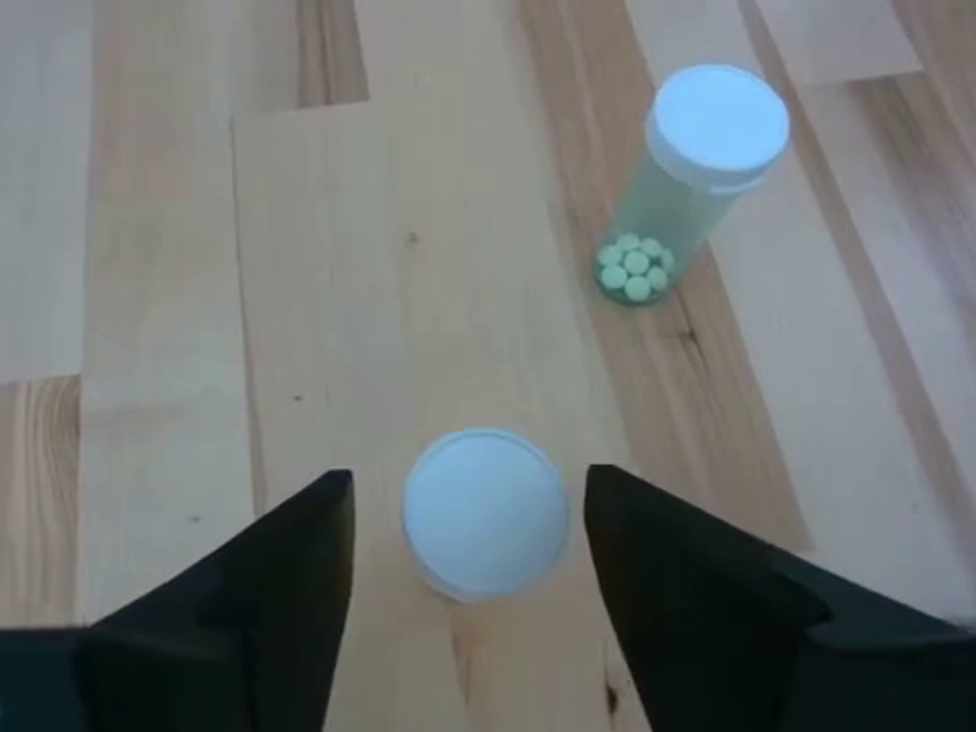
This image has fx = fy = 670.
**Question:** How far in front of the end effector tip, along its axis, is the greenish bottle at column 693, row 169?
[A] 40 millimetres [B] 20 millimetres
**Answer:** [A] 40 millimetres

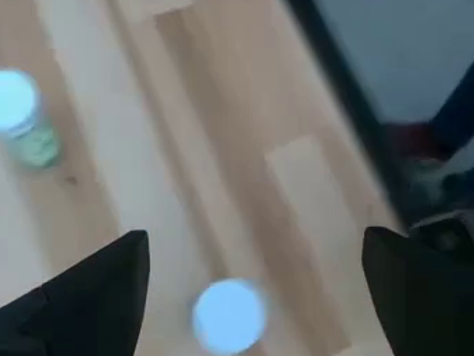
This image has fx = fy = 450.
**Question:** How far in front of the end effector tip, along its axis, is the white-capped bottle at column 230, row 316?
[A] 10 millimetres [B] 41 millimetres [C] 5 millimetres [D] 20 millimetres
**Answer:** [B] 41 millimetres

